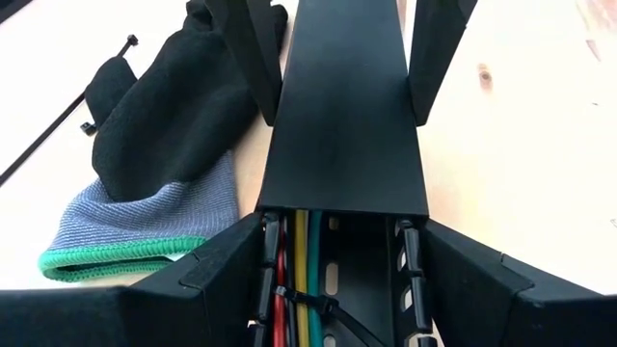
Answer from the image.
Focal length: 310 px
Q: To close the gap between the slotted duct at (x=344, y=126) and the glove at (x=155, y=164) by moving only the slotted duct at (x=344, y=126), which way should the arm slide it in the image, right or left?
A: left
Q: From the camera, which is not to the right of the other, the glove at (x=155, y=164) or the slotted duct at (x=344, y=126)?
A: the glove
